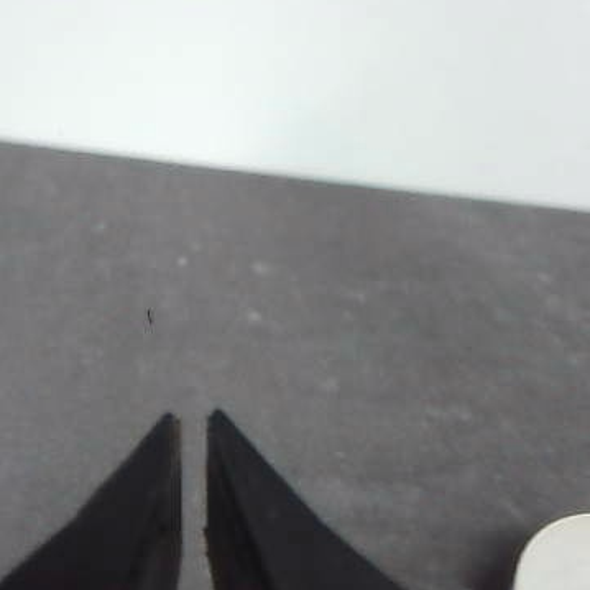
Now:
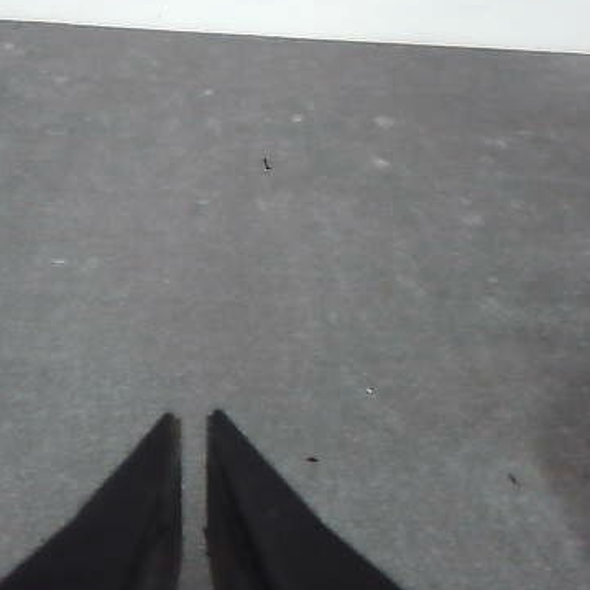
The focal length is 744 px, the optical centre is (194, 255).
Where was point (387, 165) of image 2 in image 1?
[259, 319]
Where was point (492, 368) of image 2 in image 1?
hidden
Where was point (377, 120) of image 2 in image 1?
[254, 266]
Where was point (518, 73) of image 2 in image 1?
[383, 215]
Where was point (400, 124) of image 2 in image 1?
[275, 271]
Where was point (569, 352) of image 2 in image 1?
[397, 536]
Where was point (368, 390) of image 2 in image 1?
hidden
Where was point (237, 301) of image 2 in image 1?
hidden
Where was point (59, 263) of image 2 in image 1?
out of view
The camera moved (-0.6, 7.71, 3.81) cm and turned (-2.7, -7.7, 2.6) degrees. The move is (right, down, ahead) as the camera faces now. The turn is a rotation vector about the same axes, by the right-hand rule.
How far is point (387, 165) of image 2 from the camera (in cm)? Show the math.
Match in image 1: (259, 319)
Lens distortion: small
Without the rotation = (259, 319) rotated by (2.7, 7.7, -2.6) degrees = (363, 279)
Disparity in y = 279 - 165 = 114 px
Pixels from centre = 279 - 255 = 24 px
Depth = (focal length · move down - pixels from centre · move ahead) / disparity = (744 · 7.71 - 24 · 3.81) / 114 = (5736.24 - 91.44) / 114 = 5644.8 / 114 = 49.5 cm
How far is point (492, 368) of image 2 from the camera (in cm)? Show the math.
Match in image 1: hidden, so can't triangulate
Depth ≈ 32.2 cm
